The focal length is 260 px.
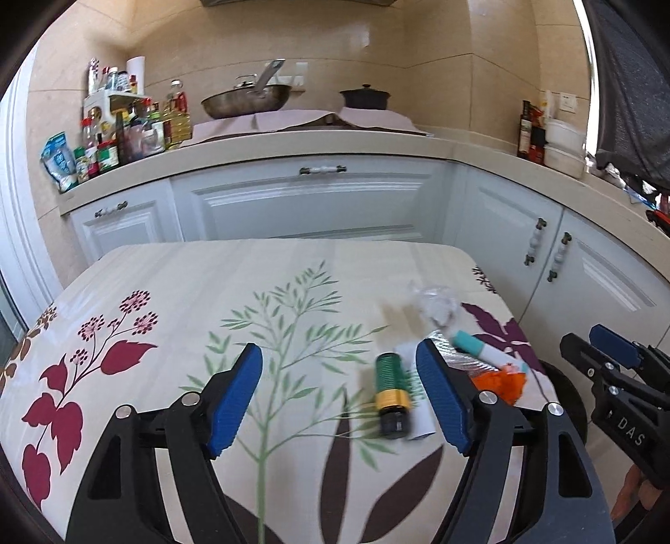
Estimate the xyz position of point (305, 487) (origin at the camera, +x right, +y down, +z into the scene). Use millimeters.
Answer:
(-22, 137, 128)

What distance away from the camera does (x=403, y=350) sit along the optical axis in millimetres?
233

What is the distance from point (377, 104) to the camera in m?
0.755

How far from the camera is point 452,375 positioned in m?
0.084

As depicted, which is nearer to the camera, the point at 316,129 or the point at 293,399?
the point at 293,399

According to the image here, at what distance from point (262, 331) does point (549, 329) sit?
0.605m

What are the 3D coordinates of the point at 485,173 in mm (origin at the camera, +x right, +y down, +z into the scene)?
(401, -292, 572)

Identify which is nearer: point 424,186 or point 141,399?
point 141,399

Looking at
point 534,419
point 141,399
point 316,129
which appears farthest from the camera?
point 316,129

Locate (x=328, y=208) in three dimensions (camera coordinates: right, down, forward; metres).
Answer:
(-0.028, -0.195, 0.669)

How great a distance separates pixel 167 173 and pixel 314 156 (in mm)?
371

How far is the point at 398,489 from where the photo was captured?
12.6cm

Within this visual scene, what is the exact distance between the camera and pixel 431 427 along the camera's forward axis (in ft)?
0.508

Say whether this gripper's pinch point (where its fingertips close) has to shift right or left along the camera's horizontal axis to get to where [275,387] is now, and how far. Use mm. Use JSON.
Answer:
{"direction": "left", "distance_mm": 53}

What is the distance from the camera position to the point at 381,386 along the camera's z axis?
0.591ft

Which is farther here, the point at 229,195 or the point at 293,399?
the point at 229,195

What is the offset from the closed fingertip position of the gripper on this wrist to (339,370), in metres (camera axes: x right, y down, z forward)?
(0.001, 0.043, 0.084)

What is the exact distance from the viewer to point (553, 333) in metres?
0.431

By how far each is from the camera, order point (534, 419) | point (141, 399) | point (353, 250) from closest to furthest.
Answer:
point (534, 419) < point (141, 399) < point (353, 250)

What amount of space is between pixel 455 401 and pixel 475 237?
718 millimetres

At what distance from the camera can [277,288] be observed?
0.314 metres

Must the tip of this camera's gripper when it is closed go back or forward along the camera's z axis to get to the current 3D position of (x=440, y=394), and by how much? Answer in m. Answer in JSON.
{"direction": "back", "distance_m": 0.046}

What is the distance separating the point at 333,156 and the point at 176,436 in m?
0.648

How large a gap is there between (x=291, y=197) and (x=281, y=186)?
3.9cm

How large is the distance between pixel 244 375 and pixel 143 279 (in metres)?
0.366

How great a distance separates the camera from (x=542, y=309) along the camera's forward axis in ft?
1.520

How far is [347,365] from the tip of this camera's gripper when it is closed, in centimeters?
9.7
